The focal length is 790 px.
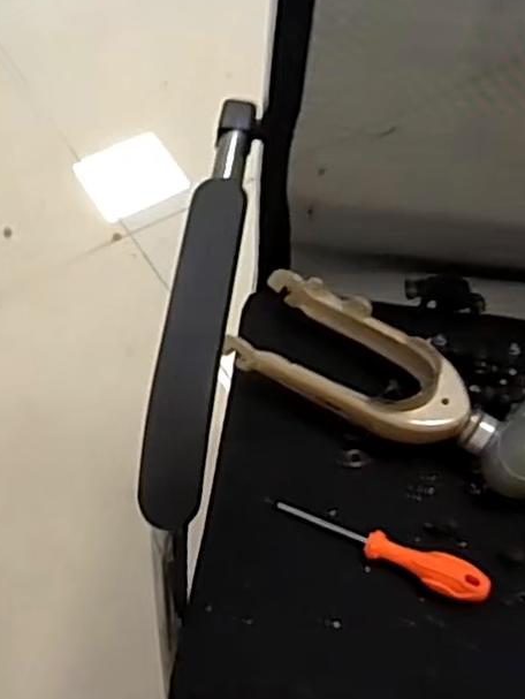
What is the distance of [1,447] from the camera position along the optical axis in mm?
1274

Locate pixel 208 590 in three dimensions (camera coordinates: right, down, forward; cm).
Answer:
(-4.6, 20.6, 66.5)

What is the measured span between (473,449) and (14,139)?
1198 millimetres

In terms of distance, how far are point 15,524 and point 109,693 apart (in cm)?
30.1

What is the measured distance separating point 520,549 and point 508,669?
0.338ft

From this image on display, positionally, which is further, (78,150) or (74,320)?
(78,150)

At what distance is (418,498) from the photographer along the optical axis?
28.11 inches

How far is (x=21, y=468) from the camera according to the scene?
49.23 inches

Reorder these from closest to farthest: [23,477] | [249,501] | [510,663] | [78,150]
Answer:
[510,663]
[249,501]
[23,477]
[78,150]

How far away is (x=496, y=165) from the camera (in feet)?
6.205

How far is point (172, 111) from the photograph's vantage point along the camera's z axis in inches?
59.27

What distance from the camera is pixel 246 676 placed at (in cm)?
63.6

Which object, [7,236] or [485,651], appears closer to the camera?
[485,651]

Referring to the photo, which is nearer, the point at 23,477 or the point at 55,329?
the point at 23,477

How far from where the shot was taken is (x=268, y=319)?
83.2cm

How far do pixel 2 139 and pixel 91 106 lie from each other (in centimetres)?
19.0

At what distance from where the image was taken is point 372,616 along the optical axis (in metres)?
0.646

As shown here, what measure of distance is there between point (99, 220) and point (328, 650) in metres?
1.037

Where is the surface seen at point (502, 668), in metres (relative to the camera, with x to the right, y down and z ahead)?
(0.196, 0.260, 0.633)

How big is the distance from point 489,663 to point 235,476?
268 mm

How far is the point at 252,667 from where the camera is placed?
63.8 cm

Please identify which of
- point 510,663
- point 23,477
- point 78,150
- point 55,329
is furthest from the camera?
point 78,150

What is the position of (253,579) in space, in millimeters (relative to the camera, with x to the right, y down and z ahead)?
(-7, 197, 665)
